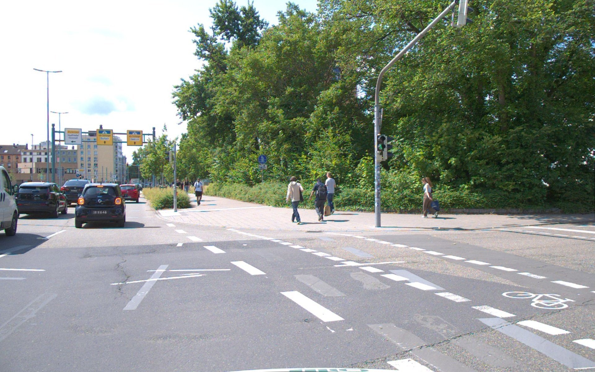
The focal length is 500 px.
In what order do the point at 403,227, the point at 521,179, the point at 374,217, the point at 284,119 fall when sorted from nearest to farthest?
1. the point at 403,227
2. the point at 374,217
3. the point at 521,179
4. the point at 284,119

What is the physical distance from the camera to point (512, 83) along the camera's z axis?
23.7 metres

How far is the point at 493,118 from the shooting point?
78.9 ft

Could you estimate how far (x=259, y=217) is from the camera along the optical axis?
21.5 meters

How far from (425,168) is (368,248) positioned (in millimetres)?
13273

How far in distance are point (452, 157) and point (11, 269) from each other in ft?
61.6

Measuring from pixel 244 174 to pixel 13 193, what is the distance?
2565cm

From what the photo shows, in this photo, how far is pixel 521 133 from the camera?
21779 mm

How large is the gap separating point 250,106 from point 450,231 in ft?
73.7

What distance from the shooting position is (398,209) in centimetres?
2307

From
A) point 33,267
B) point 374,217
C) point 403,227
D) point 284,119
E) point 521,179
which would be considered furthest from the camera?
point 284,119

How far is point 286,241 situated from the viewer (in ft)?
42.5

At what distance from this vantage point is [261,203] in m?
31.7

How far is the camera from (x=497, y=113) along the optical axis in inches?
927

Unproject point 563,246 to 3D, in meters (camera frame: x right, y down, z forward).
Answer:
(6.01, 1.40, 11.50)

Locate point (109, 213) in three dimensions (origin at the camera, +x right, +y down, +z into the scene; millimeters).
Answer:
(-6740, 1026, 17466)

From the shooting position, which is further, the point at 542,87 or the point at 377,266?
the point at 542,87

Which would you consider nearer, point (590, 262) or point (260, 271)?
point (260, 271)

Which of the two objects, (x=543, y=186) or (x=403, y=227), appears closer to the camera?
(x=403, y=227)

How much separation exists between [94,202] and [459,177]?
15.8 m

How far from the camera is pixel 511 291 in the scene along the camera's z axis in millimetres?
6959

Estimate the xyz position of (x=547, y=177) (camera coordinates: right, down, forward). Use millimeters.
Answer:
(11090, -250, 22655)

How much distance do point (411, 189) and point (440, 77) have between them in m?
5.10
